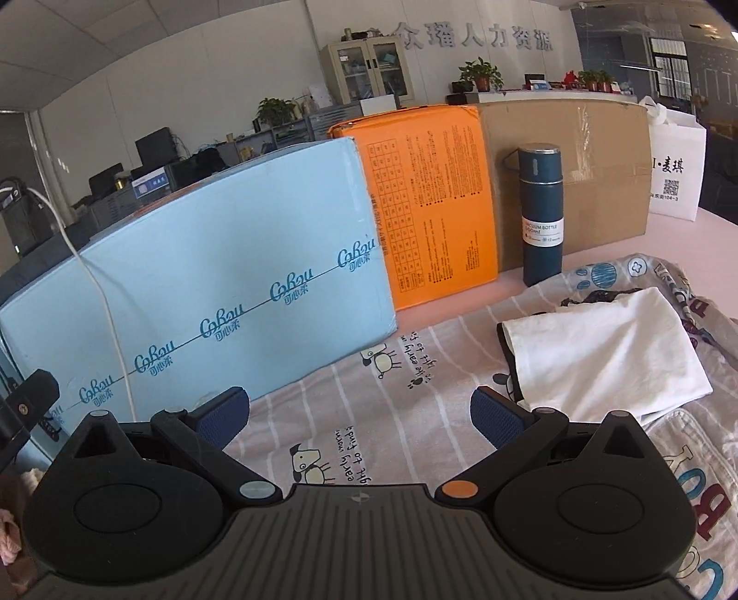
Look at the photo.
(1) How much farther from the viewer is the spot at [153, 143] than the spot at [308, 400]?
Solution: 2329 mm.
(2) Depth estimate for the spot at [557, 393], please.
Solution: 289 mm.
(3) How far off is the spot at [308, 400] from the spot at [177, 143]?
Solution: 3671 mm.
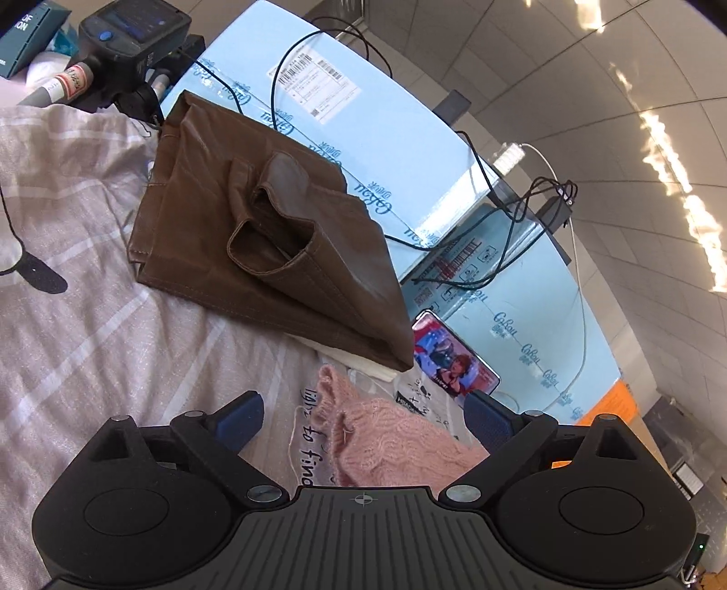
(4) How much farther from the viewer is the spot at [619, 218] than the spot at [105, 153]?
Solution: 2411 mm.
(5) Depth estimate for the spot at [308, 446], please.
Solution: 164 mm.
(6) How far off is the spot at [308, 446] from the spot at [619, 218]?
Solution: 3661 mm.
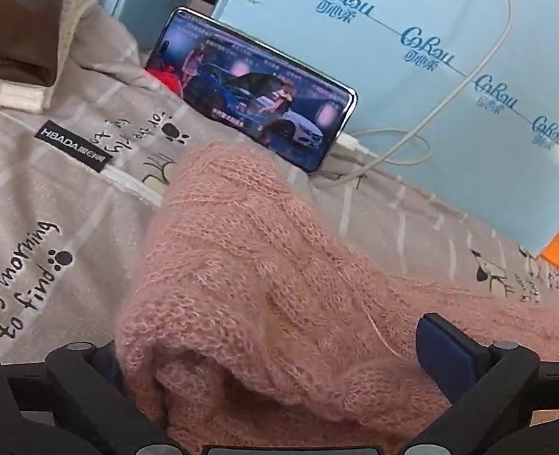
(7) How much farther from the viewer is the spot at [409, 134] than the spot at [447, 263]?
Solution: 73 mm.
(8) Depth estimate for the spot at [236, 42], please.
Solution: 322 mm.
(9) How far off is the spot at [236, 42] from the spot at [170, 155]?
Solution: 116 mm.
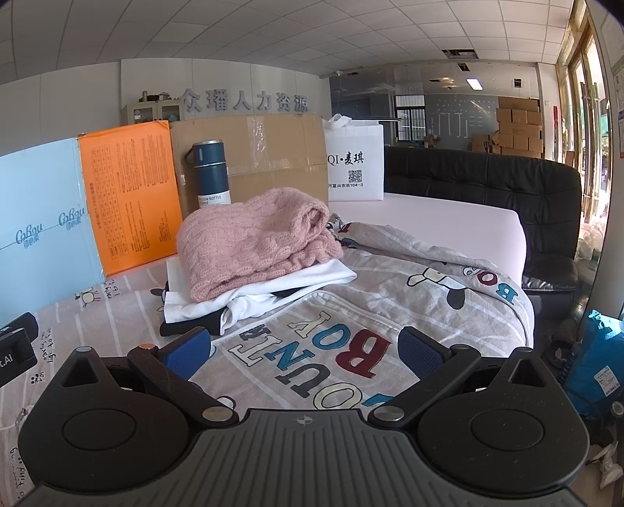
(10) How much farther from the viewer is the spot at [193, 293] than the spot at [345, 376]?
Solution: 77 mm.
(11) Depth estimate for the spot at [114, 156], please.
Solution: 441 mm.
(12) How far off is the spot at [98, 172] from the spot at [484, 60]?
Solution: 5440 mm.
